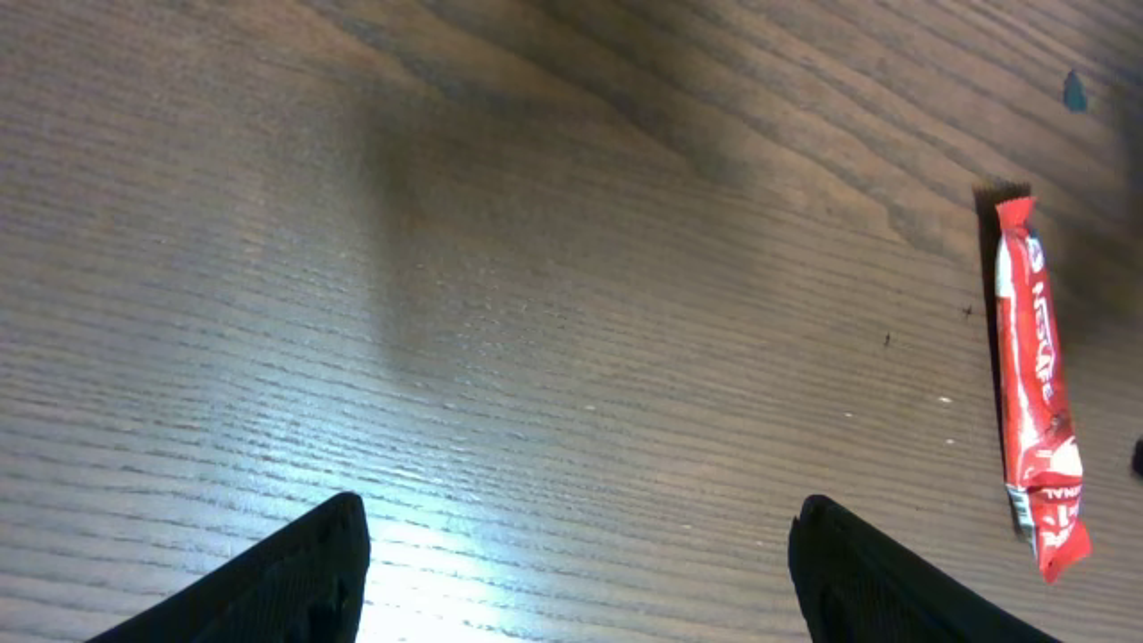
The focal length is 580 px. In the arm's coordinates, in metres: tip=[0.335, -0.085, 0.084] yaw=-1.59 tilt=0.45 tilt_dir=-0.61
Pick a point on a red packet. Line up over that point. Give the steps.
Red packet: pixel (1042, 452)
Going straight down, the gripper lands at: (496, 400)
Offset right in the picture ≈ 0.222 m
Offset up in the picture ≈ -0.031 m
Picture right, in the arm's axes = (cos(yaw), sin(yaw)) = (cos(-1.59), sin(-1.59)) = (-0.019, -1.000)
Picture up, in the arm's axes = (-sin(yaw), cos(yaw)) = (1.000, -0.019)
Move = offset right · picture right + offset up · picture up = 0.222 · (-0.019, -1.000) + (-0.031) · (1.000, -0.019) = (-0.035, -0.221) m
Goal = tip + move = (0.335, -0.085) + (-0.035, -0.221) = (0.300, -0.306) m
Distance to move = √((-0.035)² + (-0.221)²) = 0.224 m
Lined up already (within 0.02 m)? 0.224 ≥ 0.02, so no
